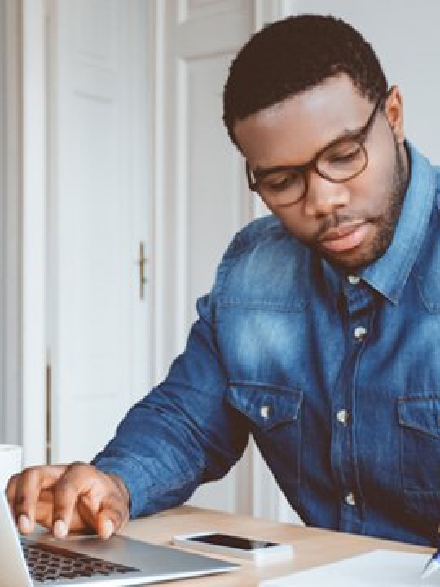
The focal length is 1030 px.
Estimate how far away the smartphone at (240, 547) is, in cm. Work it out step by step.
Edges: (175, 536), (291, 556)
Physical span parallel to the image plane ≈ 12.3 cm
Span in pixels = √((291 - 175)² + (556 - 536)²) = 118 px
Distance = focal length × physical span / span in pixels = 1030 × 12.3 / 118 = 107.4 cm
